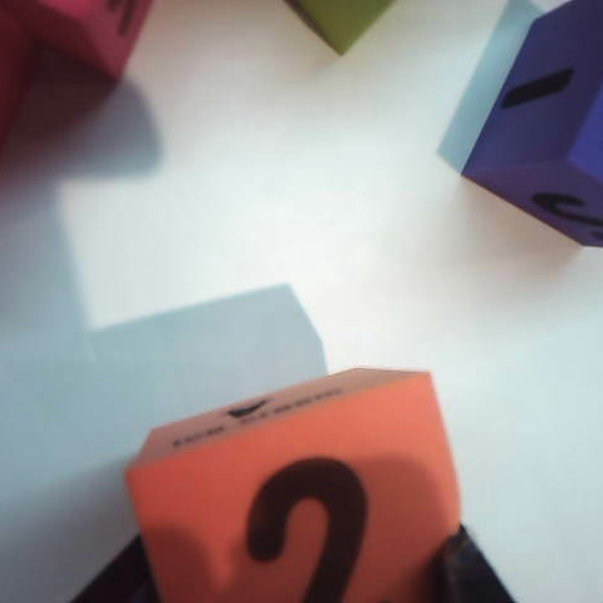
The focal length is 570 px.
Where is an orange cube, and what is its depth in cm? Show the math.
Position in the image: (312, 493)
Edge pixels: (128, 486), (456, 486)
Size in the image = 456 − 128 = 328 px
Physical size ≈ 4.9 cm
Distance = focal length × physical size ÷ size in the image = 570 × 4.9 ÷ 328 = 8.5 cm
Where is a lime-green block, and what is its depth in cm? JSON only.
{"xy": [339, 21], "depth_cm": 13.7}
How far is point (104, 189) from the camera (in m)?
0.141
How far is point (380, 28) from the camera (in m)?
0.155
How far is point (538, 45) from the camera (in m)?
0.157
